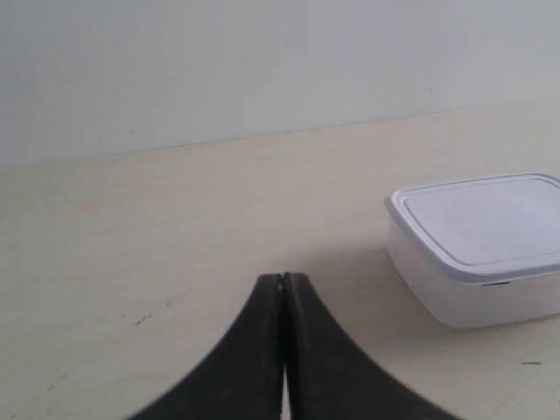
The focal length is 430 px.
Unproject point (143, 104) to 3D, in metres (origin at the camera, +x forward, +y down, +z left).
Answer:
(0.629, -0.125, 0.197)

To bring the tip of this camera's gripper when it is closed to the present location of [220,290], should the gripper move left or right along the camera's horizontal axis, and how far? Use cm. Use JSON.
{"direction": "left", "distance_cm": 5.5}

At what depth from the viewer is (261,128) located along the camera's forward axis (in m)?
0.699

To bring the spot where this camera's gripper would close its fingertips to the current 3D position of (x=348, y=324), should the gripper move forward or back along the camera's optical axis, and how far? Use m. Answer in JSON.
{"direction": "forward", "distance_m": 0.238}

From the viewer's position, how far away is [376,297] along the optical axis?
38.3 centimetres

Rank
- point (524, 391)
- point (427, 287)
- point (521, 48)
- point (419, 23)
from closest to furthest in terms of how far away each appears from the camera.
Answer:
point (524, 391)
point (427, 287)
point (419, 23)
point (521, 48)

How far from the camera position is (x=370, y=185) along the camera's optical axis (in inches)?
21.80

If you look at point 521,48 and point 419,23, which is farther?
point 521,48

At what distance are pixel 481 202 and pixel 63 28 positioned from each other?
0.531 m

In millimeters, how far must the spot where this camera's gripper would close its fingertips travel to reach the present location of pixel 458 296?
253

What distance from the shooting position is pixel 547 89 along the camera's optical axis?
80.9cm

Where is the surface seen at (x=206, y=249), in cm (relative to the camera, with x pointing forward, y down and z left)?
(44.8, 6.2, 7.4)

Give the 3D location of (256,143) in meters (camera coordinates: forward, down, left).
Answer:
(0.677, -0.074, 0.034)

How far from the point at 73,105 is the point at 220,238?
31.5 cm

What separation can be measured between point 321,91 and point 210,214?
1.004 ft

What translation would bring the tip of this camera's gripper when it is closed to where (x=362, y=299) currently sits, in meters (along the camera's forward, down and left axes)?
(0.262, 0.065, -0.073)

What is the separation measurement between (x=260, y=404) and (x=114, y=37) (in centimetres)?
60.2

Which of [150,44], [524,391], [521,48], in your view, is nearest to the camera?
[524,391]

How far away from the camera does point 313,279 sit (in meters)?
0.405

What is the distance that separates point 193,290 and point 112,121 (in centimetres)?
34.5

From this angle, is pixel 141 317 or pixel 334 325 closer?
pixel 334 325

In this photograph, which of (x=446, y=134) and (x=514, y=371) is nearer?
(x=514, y=371)

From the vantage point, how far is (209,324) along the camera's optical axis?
0.361 meters

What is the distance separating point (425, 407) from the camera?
0.199 feet

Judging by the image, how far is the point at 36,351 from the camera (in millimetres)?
342

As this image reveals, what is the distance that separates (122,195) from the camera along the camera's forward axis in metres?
0.549
